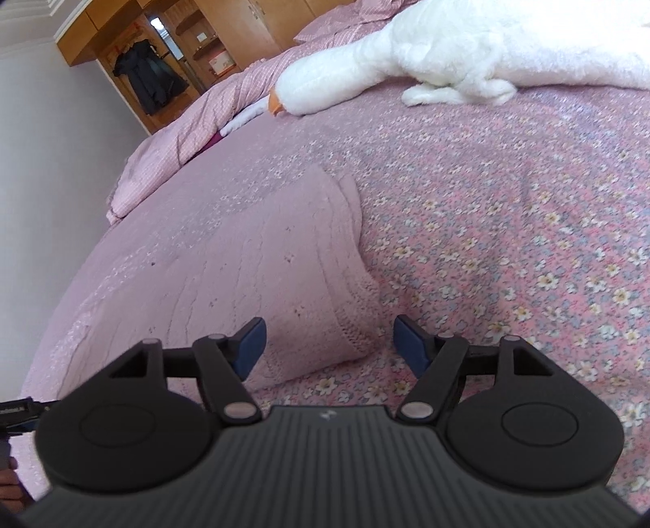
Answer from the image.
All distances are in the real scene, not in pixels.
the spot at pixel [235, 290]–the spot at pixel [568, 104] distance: 0.38 m
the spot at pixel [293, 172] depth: 0.37 m
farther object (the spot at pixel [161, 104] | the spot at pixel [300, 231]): The spot at pixel [161, 104]
